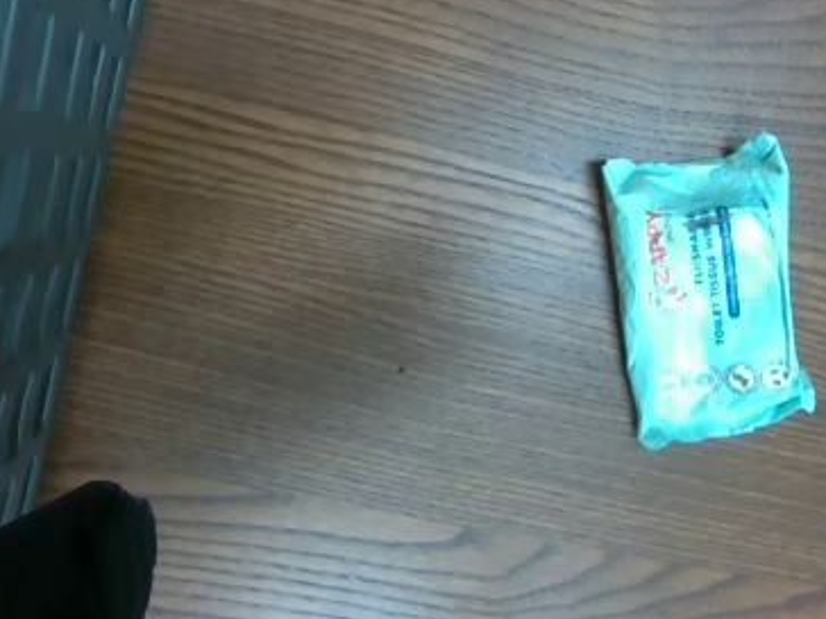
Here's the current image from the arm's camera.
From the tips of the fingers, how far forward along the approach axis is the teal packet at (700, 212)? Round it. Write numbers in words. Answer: twenty-two centimetres
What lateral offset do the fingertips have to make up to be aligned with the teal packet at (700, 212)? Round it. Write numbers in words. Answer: right: nine centimetres
